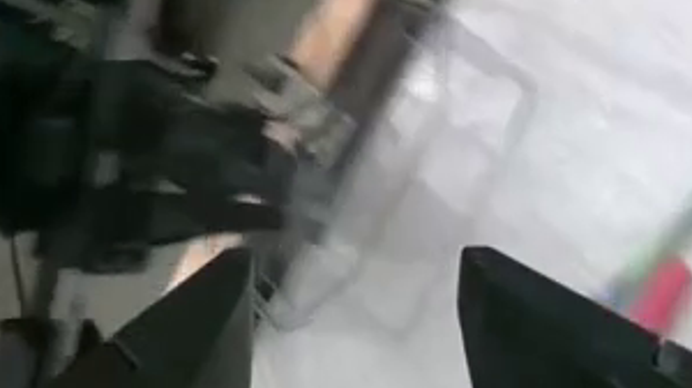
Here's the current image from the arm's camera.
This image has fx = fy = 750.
Which is nearer to us in this shot, pixel (584,209) or pixel (3,68)?
Pixel (3,68).
Which is nearer to us in this shot, pixel (354,19) or pixel (635,17)?
Pixel (635,17).
Which is nearer to us in this shot, pixel (587,181) or pixel (301,77)?
Pixel (587,181).
Pixel (552,340) — depth?
Approximately 8.0 cm.
Estimate, in the real 3D scene, the distance from pixel (3,68) to pixel (584,209).
Approximately 38.3 cm.
Determine the distance from pixel (301,77) to pixel (587,181).
Approximately 34.9 cm.
Could you tell me how far apart pixel (552,340) and pixel (354,19) really are?
Approximately 67.2 cm.
